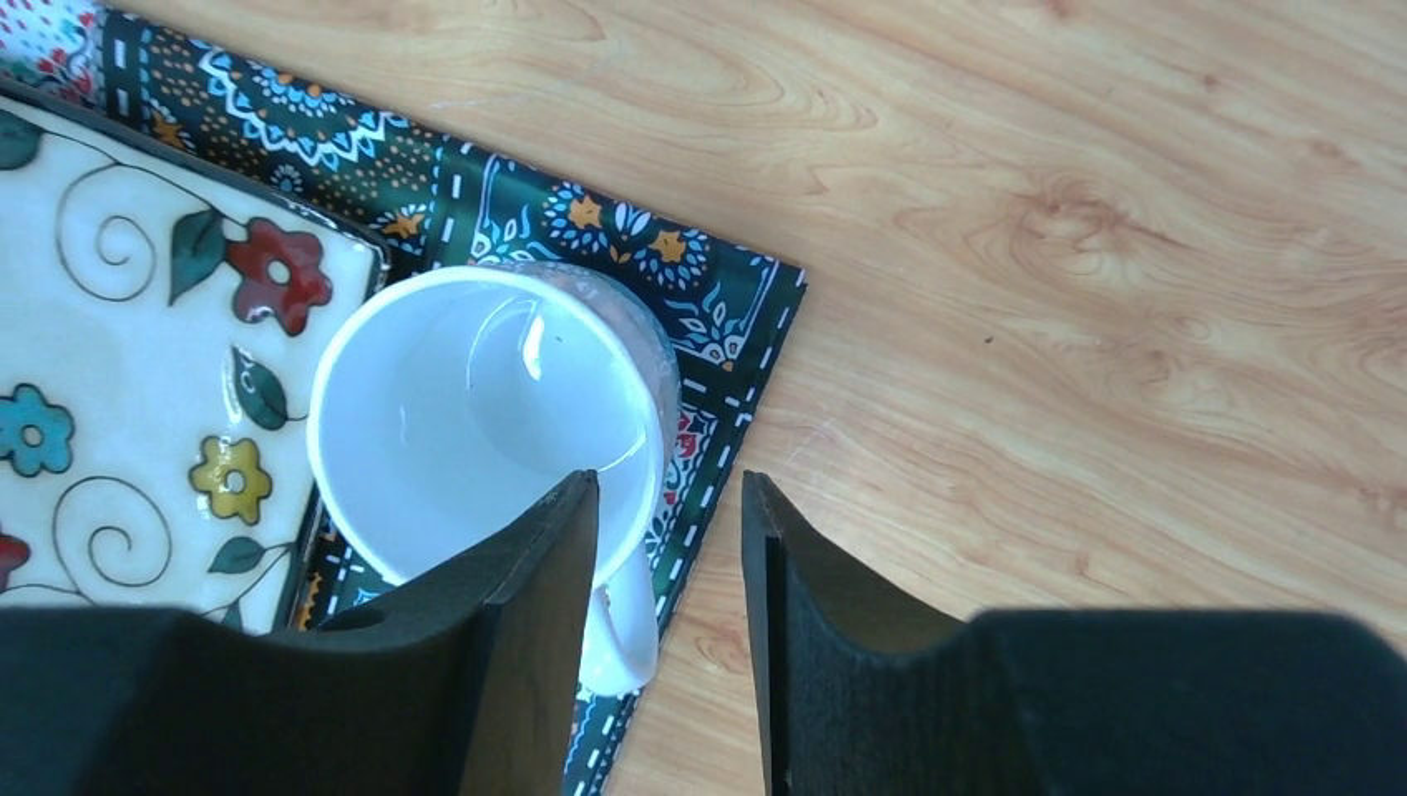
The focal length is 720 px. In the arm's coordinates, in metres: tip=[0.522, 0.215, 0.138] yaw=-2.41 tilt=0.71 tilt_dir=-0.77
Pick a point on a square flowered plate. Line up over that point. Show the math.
Square flowered plate: pixel (183, 281)
Going straight down, the gripper lands at: (699, 401)
Error right in the picture ~ -0.180 m
Error up in the picture ~ 0.042 m
Picture right, in the arm's axes = (cos(yaw), sin(yaw)) = (cos(-2.41), sin(-2.41)) = (-0.744, -0.668)
Picture up, in the arm's axes = (-sin(yaw), cos(yaw)) = (0.668, -0.744)
Move = error right * picture right + error up * picture up = -0.180 * (-0.744, -0.668) + 0.042 * (0.668, -0.744) = (0.162, 0.089) m
Goal = tip + move = (0.522, 0.215) + (0.162, 0.089) = (0.684, 0.304) m
Distance to move = sqrt(0.162**2 + 0.089**2) = 0.185 m
Lined up before the move (within 0.02 m)? 0.185 >= 0.02, so no
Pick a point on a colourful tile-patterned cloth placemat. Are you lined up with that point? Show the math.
Colourful tile-patterned cloth placemat: pixel (457, 203)
Going straight down, the gripper lands at: (699, 401)
Error right in the picture ~ -0.082 m
Error up in the picture ~ 0.068 m
Picture right, in the arm's axes = (cos(yaw), sin(yaw)) = (cos(-2.41), sin(-2.41)) = (-0.744, -0.668)
Picture up, in the arm's axes = (-sin(yaw), cos(yaw)) = (0.668, -0.744)
Move = error right * picture right + error up * picture up = -0.082 * (-0.744, -0.668) + 0.068 * (0.668, -0.744) = (0.106, 0.004) m
Goal = tip + move = (0.522, 0.215) + (0.106, 0.004) = (0.628, 0.219) m
Distance to move = sqrt(0.106**2 + 0.004**2) = 0.106 m
Lined up (within 0.02 m)? 0.106 >= 0.02, so no
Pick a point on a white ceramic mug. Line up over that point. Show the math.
White ceramic mug: pixel (495, 382)
Going straight down, the gripper lands at: (699, 401)
Error right in the picture ~ -0.072 m
Error up in the picture ~ 0.007 m
Picture right, in the arm's axes = (cos(yaw), sin(yaw)) = (cos(-2.41), sin(-2.41)) = (-0.744, -0.668)
Picture up, in the arm's axes = (-sin(yaw), cos(yaw)) = (0.668, -0.744)
Move = error right * picture right + error up * picture up = -0.072 * (-0.744, -0.668) + 0.007 * (0.668, -0.744) = (0.058, 0.043) m
Goal = tip + move = (0.522, 0.215) + (0.058, 0.043) = (0.580, 0.258) m
Distance to move = sqrt(0.058**2 + 0.043**2) = 0.072 m
Lined up before the move (within 0.02 m)? 0.072 >= 0.02, so no
